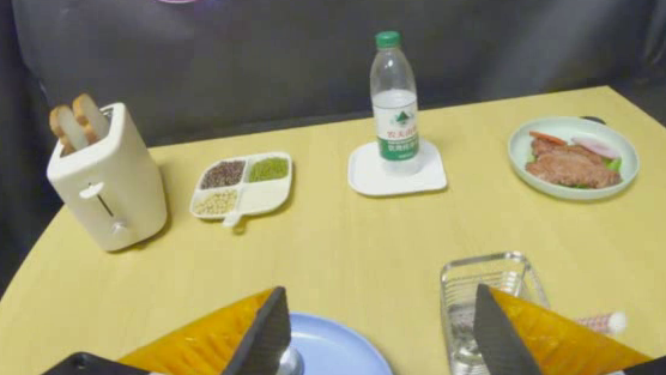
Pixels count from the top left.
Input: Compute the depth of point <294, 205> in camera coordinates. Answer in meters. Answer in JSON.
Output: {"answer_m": 0.557}
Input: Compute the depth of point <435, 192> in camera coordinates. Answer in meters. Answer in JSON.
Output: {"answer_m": 0.524}
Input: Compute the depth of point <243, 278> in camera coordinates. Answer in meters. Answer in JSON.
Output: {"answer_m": 0.450}
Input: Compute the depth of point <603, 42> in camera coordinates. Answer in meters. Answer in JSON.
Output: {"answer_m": 0.621}
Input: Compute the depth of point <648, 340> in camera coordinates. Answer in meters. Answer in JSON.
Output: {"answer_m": 0.257}
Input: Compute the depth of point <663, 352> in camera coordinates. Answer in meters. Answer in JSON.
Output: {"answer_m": 0.238}
